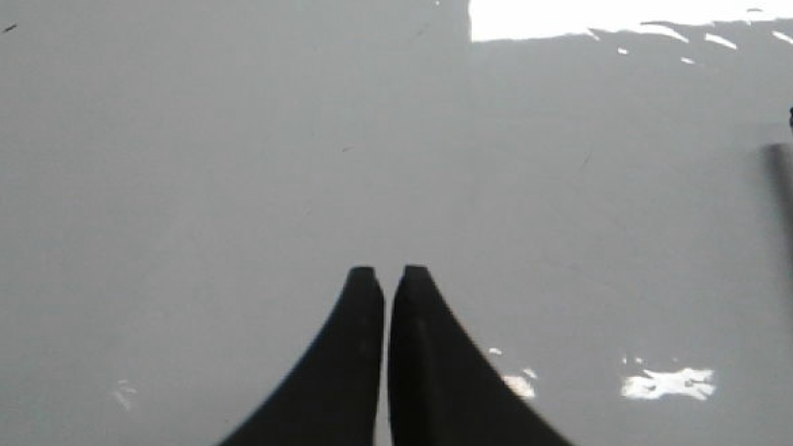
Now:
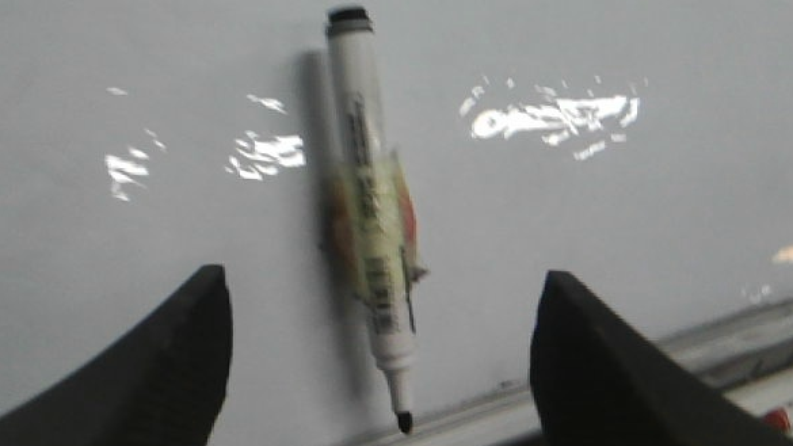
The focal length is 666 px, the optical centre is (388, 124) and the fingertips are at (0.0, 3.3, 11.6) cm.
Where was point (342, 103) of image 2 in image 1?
out of view
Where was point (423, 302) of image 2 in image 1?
out of view
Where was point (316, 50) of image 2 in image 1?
[778, 143]
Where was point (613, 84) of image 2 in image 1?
out of view
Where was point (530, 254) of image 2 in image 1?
out of view
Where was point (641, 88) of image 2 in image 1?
out of view
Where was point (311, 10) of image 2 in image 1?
[770, 115]
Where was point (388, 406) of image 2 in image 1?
out of view
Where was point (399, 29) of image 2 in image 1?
out of view
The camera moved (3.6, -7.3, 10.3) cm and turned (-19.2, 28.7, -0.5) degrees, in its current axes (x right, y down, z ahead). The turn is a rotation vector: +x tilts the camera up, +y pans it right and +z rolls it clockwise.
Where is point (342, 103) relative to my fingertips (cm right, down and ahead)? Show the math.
In image 1: out of view, so can't triangulate
Depth ~ 21.3 cm
Right of the camera = (x - centre x) * depth / focal length = (342 - 388) * 21.3 / 666 = -1.5 cm
Down from the camera = (y - centre y) * depth / focal length = (103 - 124) * 21.3 / 666 = -0.7 cm
From the fingertips = (right, down, depth) - fingertips = (-1.5, -0.7, 21.3) - (0.0, 3.3, 11.6) = (-1.5, -4.0, 9.7) cm
Between the fingers? no
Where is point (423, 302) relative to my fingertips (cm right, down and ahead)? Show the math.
In image 1: out of view, so can't triangulate
Depth ~ 23.3 cm
Right of the camera = (x - centre x) * depth / focal length = (423 - 388) * 23.3 / 666 = 1.2 cm
Down from the camera = (y - centre y) * depth / focal length = (302 - 124) * 23.3 / 666 = 6.2 cm
From the fingertips = (right, down, depth) - fingertips = (1.2, 6.2, 23.3) - (0.0, 3.3, 11.6) = (1.2, 2.9, 11.7) cm
Between the fingers? no
